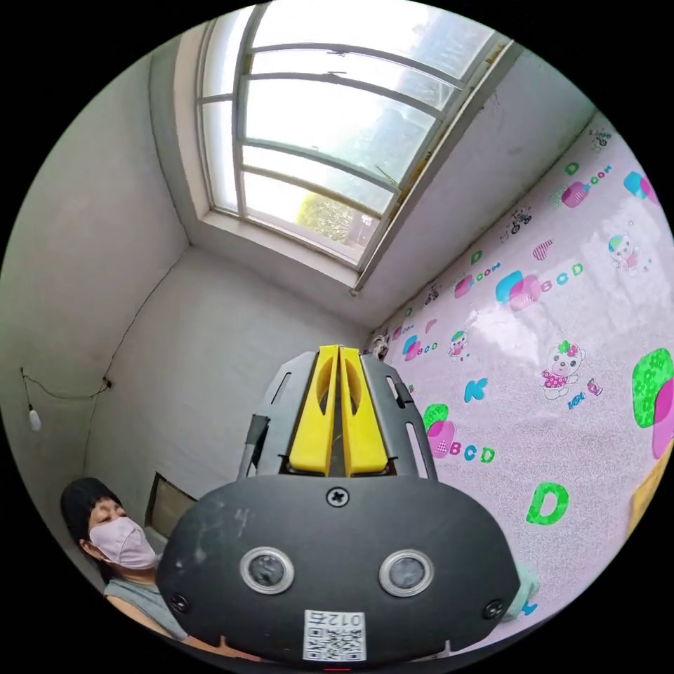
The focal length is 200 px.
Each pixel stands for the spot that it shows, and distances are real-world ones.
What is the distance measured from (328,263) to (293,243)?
45.0 cm

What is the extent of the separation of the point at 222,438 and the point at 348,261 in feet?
7.462

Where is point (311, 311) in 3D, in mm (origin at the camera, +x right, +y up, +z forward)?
(-280, 425, 2415)

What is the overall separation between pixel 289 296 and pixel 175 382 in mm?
1654

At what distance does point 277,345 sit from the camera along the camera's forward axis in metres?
2.178

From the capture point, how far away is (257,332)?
7.013 feet

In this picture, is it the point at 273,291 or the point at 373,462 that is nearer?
the point at 373,462

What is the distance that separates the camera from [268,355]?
211.8cm

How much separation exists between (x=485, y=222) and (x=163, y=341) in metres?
3.118

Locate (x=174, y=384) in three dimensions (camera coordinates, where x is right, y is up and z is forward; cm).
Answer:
(-170.9, -41.1, 170.4)

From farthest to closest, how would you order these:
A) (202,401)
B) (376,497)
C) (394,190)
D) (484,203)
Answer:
(202,401) → (394,190) → (484,203) → (376,497)

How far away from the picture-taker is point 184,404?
5.555 ft

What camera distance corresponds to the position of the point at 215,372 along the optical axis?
6.192 ft

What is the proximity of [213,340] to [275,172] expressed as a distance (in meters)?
1.803

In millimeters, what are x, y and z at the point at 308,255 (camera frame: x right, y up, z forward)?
(-269, 956, 1962)

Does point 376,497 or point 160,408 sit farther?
point 160,408

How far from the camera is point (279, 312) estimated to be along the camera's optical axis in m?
2.281

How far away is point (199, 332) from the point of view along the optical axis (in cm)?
192.1

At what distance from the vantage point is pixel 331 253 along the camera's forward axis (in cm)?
197.6

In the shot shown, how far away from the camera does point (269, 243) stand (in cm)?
185.5

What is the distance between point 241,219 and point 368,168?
1465mm

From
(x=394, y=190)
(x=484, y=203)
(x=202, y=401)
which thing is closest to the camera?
(x=484, y=203)

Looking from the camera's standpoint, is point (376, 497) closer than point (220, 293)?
Yes
